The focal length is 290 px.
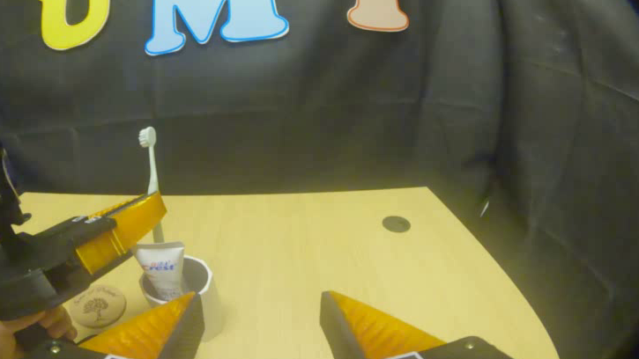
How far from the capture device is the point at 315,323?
29.4cm

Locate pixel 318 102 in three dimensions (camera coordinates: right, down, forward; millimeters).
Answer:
(2, -197, 621)

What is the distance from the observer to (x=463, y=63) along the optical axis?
589 mm

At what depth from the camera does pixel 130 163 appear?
642 millimetres

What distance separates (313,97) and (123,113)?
49.3 cm

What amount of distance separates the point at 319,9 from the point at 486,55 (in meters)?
0.445

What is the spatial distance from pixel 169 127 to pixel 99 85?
0.266m

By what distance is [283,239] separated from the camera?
0.453 metres

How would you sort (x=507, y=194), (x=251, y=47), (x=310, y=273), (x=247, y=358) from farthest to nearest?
(x=507, y=194) > (x=251, y=47) > (x=310, y=273) > (x=247, y=358)

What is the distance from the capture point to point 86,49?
49.9 centimetres

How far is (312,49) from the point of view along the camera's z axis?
56.3cm

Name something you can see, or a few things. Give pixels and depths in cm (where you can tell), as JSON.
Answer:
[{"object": "toothpaste", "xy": [161, 267], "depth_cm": 19.8}, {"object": "coaster", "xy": [95, 307], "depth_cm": 24.6}, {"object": "white cup", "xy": [203, 291]}]

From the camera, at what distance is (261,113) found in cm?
62.0

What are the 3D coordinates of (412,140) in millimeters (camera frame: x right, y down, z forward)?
(239, -109, 683)

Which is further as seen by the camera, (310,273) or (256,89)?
(256,89)

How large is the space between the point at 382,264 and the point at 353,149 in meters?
0.357

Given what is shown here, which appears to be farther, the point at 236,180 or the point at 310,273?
the point at 236,180

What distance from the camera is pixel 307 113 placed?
63.0 centimetres
